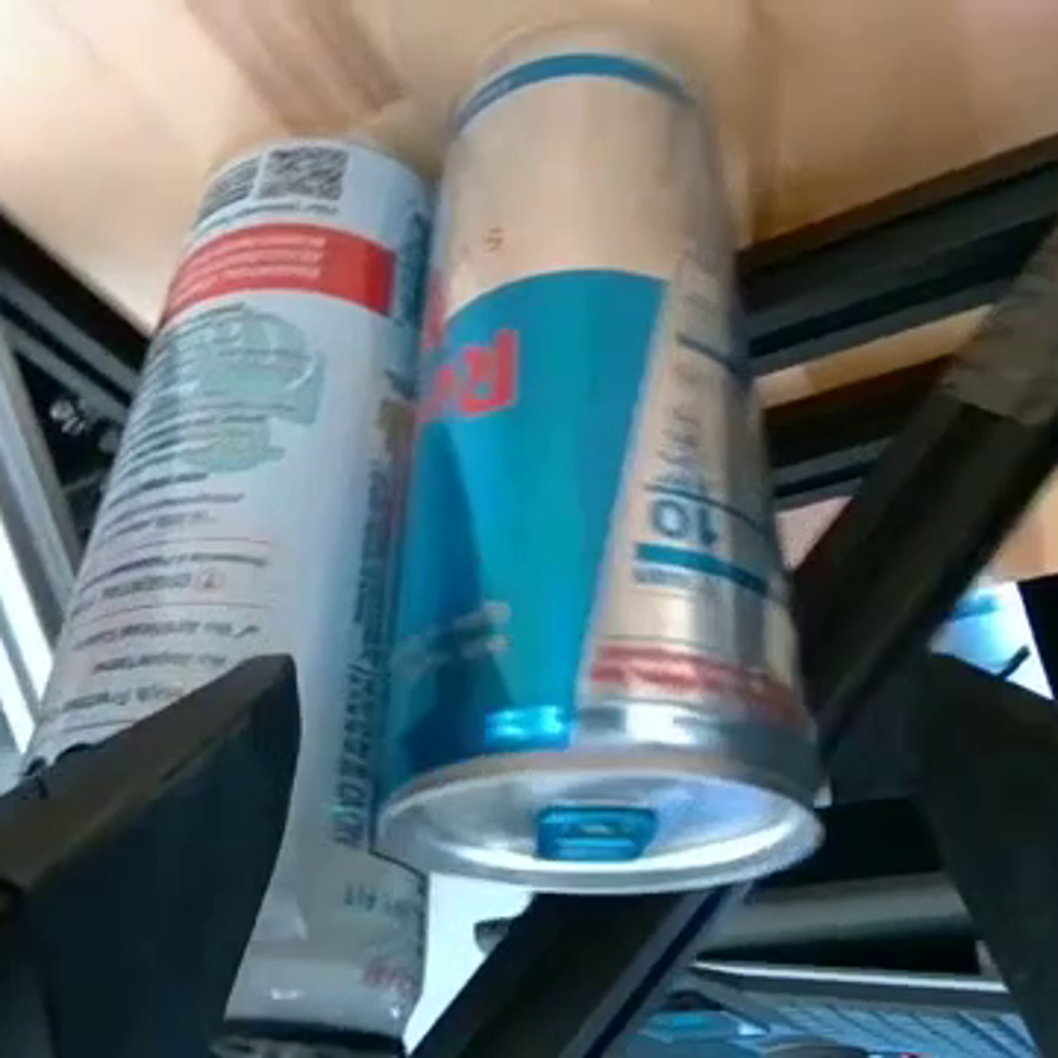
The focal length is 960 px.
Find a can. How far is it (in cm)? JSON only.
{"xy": [601, 768], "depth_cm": 9.9}
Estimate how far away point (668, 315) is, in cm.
13.1
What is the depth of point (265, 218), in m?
0.168
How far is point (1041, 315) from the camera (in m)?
0.165
